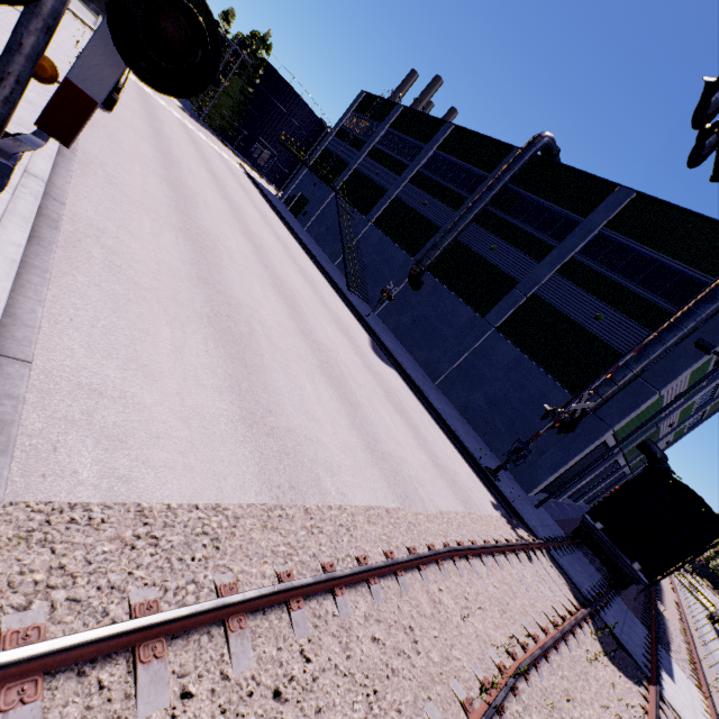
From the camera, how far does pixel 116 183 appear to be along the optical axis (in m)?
10.4

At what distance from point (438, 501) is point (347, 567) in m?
5.27

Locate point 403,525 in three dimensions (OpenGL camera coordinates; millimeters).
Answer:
(914, -3414, -7406)

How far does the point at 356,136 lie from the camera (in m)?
37.8

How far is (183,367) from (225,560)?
3.46m

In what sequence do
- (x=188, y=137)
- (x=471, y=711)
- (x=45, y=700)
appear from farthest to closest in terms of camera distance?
1. (x=188, y=137)
2. (x=471, y=711)
3. (x=45, y=700)

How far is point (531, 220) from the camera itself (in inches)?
890

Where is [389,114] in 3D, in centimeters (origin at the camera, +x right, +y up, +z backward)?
(295, 2428, -3556)

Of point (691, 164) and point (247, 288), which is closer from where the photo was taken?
point (691, 164)

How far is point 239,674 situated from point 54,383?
3.73m

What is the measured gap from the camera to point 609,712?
755 centimetres

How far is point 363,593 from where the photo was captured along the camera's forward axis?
505 cm

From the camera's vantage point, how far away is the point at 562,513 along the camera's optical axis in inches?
848

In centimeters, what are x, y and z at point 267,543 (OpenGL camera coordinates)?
(-116, -232, -454)

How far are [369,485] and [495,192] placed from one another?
22.5 m

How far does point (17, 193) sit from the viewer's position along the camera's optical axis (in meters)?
6.03

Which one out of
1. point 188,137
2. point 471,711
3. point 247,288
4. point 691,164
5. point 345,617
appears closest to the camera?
point 345,617

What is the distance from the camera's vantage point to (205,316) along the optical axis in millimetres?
8195

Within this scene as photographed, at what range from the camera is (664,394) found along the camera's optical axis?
17828 mm

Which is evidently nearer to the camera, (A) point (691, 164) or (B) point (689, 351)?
(A) point (691, 164)

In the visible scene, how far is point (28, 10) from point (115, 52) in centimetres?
49

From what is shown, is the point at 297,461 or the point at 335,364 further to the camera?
the point at 335,364

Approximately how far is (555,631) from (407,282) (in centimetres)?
2228
